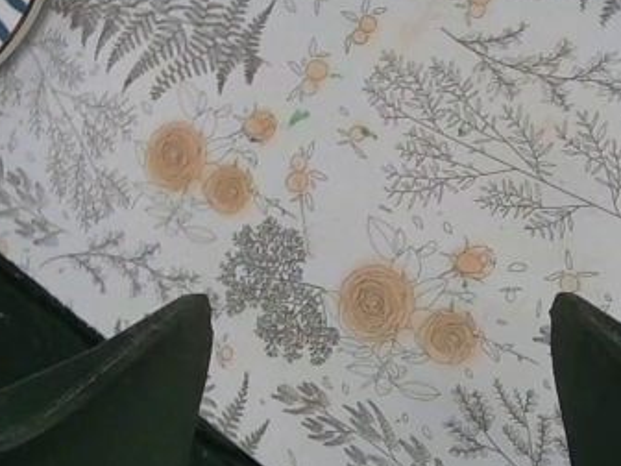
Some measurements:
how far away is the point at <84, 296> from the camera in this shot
45.0 centimeters
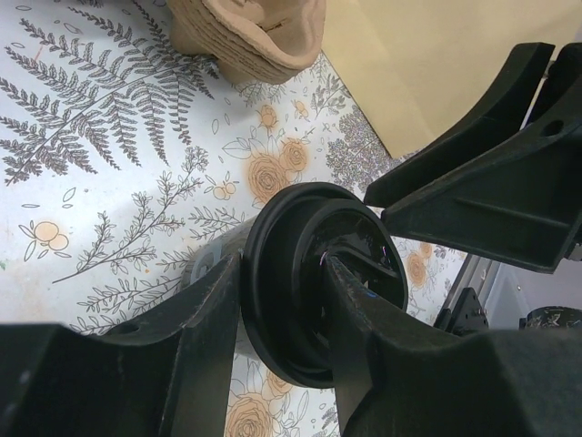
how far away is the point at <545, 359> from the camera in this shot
3.2 centimeters
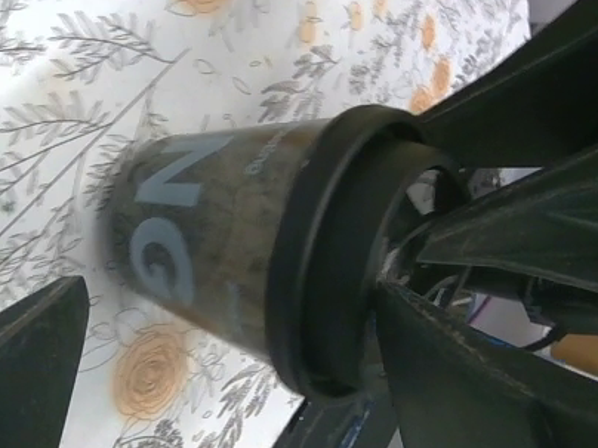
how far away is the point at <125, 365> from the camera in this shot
22.7 centimeters
